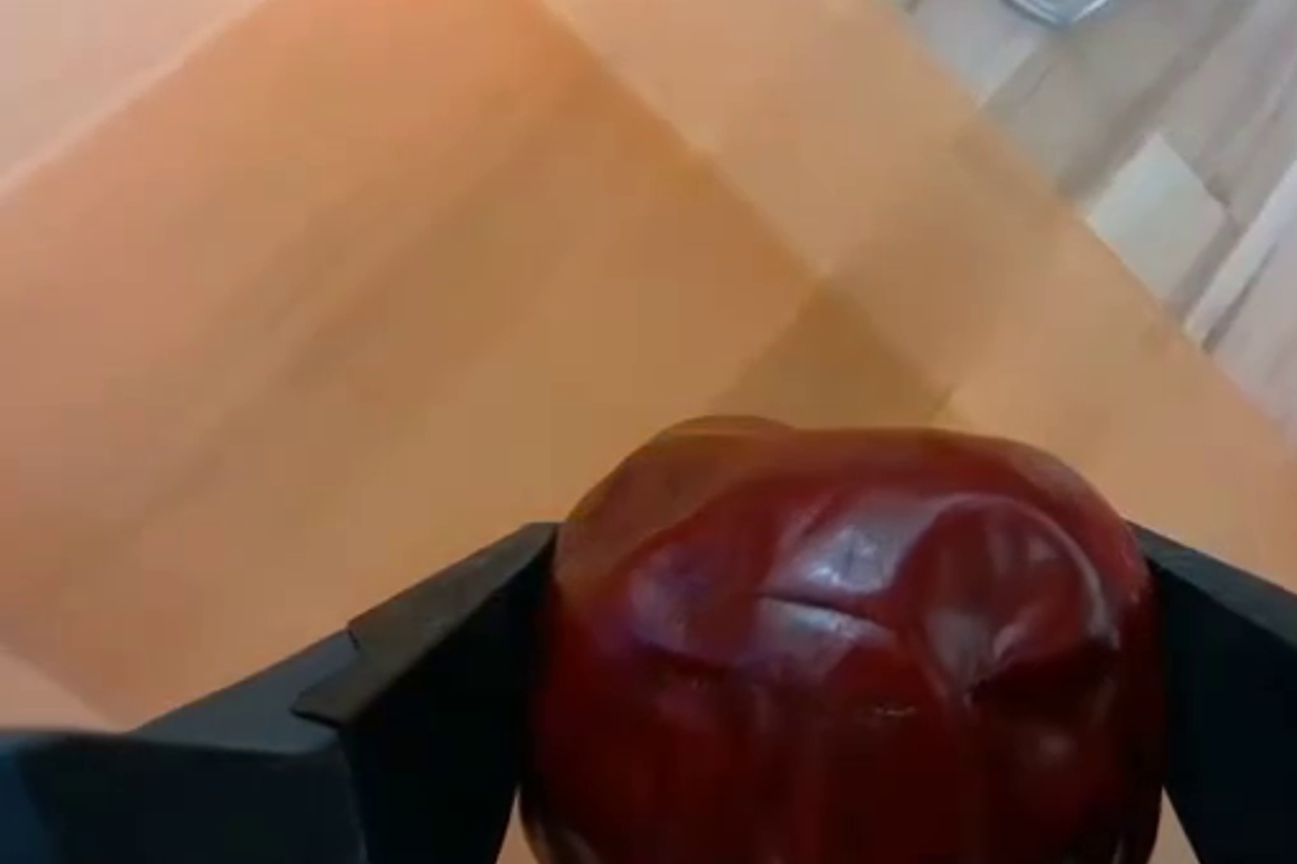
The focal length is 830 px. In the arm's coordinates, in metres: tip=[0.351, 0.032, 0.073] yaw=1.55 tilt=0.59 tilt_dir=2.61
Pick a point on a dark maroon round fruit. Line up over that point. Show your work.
Dark maroon round fruit: pixel (844, 646)
Going straight down, the gripper lands at: (835, 566)
Error right in the picture ≈ -0.015 m
Error up in the picture ≈ -0.007 m
Picture right, in the arm's axes = (cos(yaw), sin(yaw)) = (cos(1.55), sin(1.55)) = (0.021, 1.000)
Picture up, in the arm's axes = (-sin(yaw), cos(yaw)) = (-1.000, 0.021)
Move = error right × picture right + error up × picture up = -0.015 × (0.021, 1.000) + (-0.007) × (-1.000, 0.021) = (0.007, -0.015) m
Goal = tip + move = (0.351, 0.032) + (0.007, -0.015) = (0.358, 0.017) m
Length of the move = √(0.007² + (-0.015)²) = 0.017 m
Lined up before the move (within 0.02 m)? 0.017 < 0.02, so yes
